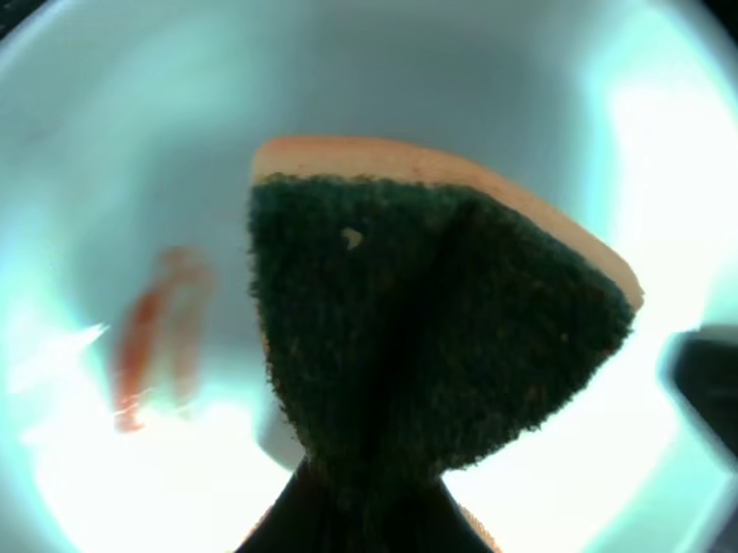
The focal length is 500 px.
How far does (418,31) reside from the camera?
10.4 cm

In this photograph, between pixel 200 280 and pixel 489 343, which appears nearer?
pixel 489 343

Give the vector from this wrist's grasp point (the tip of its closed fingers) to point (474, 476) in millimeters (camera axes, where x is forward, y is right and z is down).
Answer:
(39, 30, 20)

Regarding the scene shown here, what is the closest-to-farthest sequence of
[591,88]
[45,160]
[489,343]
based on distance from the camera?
[489,343] → [45,160] → [591,88]

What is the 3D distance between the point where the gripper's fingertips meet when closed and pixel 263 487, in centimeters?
3.3

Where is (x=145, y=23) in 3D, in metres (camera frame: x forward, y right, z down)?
(0.091, -0.041, -0.047)

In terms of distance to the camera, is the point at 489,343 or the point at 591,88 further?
the point at 591,88

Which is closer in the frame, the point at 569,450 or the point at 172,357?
the point at 172,357

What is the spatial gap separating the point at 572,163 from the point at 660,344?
0.06 metres

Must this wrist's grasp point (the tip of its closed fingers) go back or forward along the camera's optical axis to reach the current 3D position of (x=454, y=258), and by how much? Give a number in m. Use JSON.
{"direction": "back", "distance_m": 0.021}

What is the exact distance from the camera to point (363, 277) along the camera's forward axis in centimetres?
7.3

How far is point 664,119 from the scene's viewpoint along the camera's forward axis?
0.412ft

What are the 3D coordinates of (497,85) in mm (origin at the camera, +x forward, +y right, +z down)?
(113, 29, -43)

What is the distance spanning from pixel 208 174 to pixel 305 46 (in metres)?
0.03

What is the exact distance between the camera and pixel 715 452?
14.3 centimetres

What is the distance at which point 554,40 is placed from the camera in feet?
0.37

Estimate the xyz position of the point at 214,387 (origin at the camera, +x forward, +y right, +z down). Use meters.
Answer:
(0.108, -0.034, 0.024)

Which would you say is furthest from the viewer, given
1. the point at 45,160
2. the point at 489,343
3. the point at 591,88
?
the point at 591,88

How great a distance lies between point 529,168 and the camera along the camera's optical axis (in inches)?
4.69

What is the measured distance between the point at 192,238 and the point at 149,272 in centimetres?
1.1

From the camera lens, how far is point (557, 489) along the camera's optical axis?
13.8 cm

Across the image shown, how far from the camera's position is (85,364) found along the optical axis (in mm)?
103

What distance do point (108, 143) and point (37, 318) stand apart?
0.125 feet

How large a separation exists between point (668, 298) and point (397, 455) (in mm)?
99

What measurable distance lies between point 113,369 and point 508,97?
4.14 inches

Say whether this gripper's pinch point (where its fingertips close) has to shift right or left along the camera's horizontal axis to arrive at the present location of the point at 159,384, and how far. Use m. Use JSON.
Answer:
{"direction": "left", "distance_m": 0.043}

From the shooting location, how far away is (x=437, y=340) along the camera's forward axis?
74 mm
